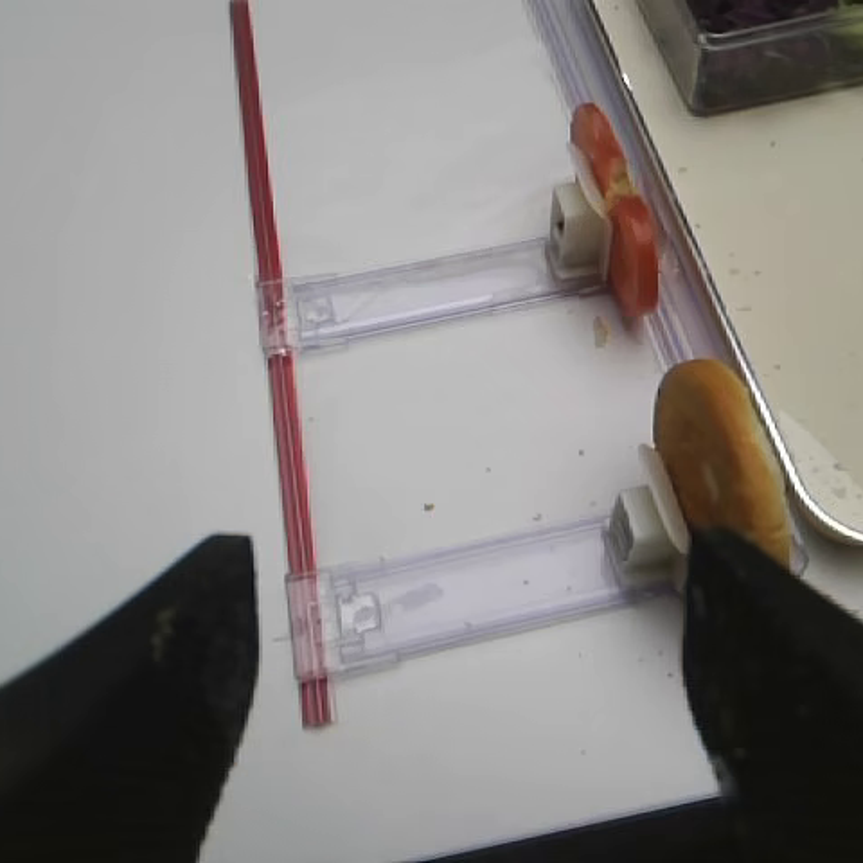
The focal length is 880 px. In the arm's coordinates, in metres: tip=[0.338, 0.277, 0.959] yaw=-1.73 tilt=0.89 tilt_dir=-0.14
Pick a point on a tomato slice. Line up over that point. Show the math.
Tomato slice: pixel (633, 265)
Spot straight below the gripper: (481, 772)
Gap right in the picture ≈ 0.062 m
Gap up in the picture ≈ 0.174 m
Picture right, in the arm's axes = (cos(yaw), sin(yaw)) = (cos(-1.73), sin(-1.73)) = (-0.159, -0.987)
Picture up, in the arm's axes = (-sin(yaw), cos(yaw)) = (0.987, -0.159)
Move = gap right × picture right + gap up × picture up = 0.062 × (-0.159, -0.987) + 0.174 × (0.987, -0.159) = (0.162, -0.089) m
Goal = tip + move = (0.338, 0.277) + (0.162, -0.089) = (0.500, 0.188) m
Length of the move = √(0.162² + (-0.089)²) = 0.185 m
Lined up before the move (within 0.02 m)? 0.185 ≥ 0.02, so no
